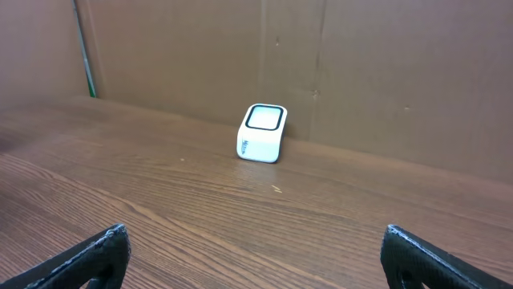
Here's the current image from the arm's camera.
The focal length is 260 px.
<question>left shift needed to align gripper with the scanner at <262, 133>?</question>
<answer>no</answer>
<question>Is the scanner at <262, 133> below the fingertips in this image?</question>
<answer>No.</answer>
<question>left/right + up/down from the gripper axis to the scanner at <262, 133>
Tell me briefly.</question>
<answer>Move the gripper 0.014m right and 0.130m down.</answer>
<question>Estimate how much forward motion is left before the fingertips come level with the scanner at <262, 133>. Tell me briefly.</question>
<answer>0.417m from the fingertips.</answer>
